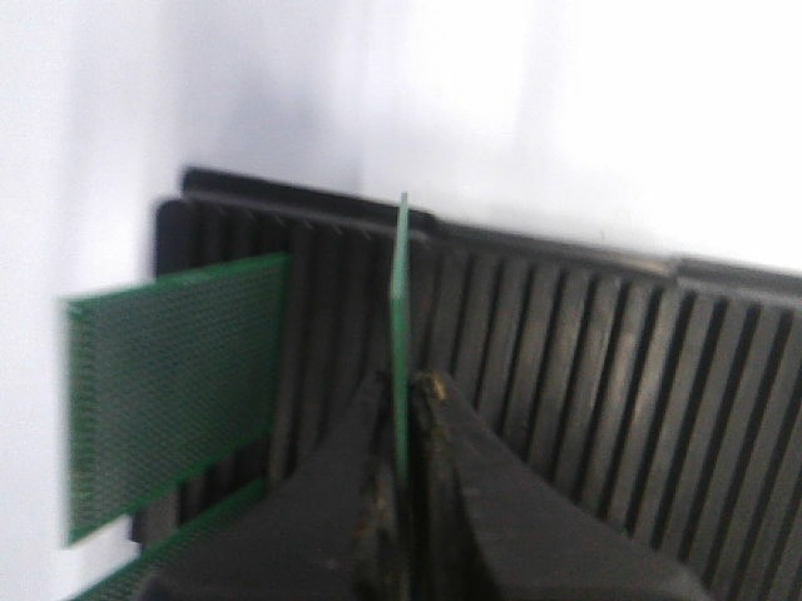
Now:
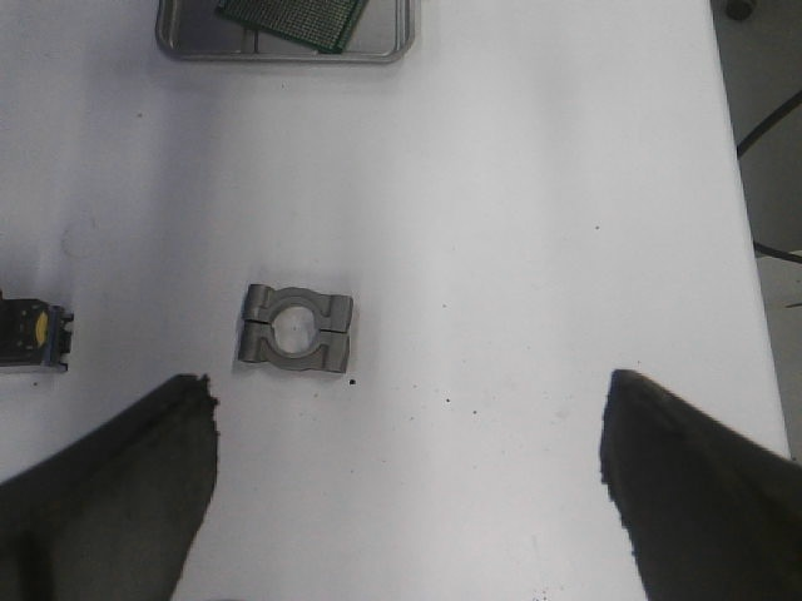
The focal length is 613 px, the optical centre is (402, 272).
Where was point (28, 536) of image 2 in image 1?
on the gripper
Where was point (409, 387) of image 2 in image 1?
out of view
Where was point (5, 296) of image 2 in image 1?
out of view
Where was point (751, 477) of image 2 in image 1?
on the gripper
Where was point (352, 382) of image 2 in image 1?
out of view
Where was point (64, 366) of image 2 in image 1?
out of view
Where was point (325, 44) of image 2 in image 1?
out of view
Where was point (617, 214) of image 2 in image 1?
out of view
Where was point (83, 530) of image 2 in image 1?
on the gripper
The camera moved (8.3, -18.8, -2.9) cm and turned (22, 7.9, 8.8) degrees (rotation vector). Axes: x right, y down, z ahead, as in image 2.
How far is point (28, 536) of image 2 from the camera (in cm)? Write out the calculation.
In image 1: it moves with the camera, so can't triangulate
Depth ≈ 6.2 cm
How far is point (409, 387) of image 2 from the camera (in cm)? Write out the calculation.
In image 1: out of view, so can't triangulate
Depth ≈ 30.3 cm
